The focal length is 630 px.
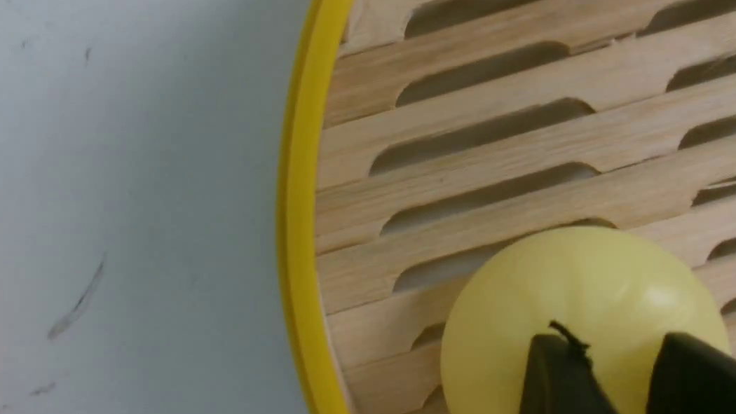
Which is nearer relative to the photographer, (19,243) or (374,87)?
(374,87)

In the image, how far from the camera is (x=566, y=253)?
0.409 feet

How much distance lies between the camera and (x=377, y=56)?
5.50 inches

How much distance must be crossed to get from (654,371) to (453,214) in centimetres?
5.3

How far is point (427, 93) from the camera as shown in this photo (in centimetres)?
14.3

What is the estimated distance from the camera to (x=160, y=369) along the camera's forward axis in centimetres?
17.4

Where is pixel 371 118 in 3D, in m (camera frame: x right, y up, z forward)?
(0.001, 0.020, 0.140)

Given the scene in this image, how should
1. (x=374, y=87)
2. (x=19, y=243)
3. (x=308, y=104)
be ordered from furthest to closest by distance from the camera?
(x=19, y=243) → (x=374, y=87) → (x=308, y=104)

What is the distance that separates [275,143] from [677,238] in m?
0.104

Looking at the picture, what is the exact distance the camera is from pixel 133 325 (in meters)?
0.174

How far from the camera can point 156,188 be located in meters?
0.174

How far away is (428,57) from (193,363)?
104 mm

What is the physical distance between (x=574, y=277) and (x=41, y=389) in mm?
143

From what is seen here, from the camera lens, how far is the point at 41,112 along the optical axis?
6.76 inches

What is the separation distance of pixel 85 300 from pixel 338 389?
0.093 meters

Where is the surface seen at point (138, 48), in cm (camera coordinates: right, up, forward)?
(-6.2, 4.3, 17.3)

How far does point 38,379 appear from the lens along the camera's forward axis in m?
0.172

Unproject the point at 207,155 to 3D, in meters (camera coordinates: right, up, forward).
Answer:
(-0.044, 0.014, 0.175)

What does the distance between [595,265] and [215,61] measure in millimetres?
113

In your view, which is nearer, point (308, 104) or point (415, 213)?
point (308, 104)

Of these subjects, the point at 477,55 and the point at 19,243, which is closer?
the point at 477,55

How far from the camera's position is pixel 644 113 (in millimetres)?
147

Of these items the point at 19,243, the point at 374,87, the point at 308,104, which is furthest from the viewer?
the point at 19,243
